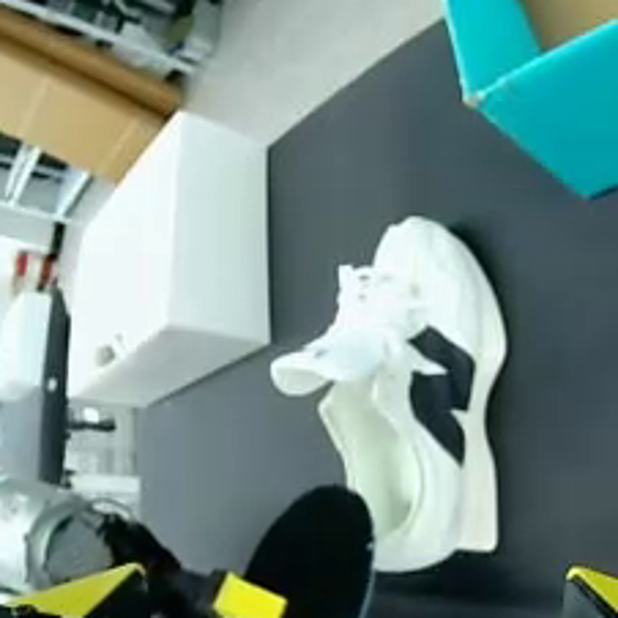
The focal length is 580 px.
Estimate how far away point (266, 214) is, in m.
0.740
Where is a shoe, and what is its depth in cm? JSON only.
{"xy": [406, 359], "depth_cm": 41.4}
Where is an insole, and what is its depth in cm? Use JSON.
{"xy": [315, 551], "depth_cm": 36.5}
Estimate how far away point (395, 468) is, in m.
0.445
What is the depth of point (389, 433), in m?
0.432
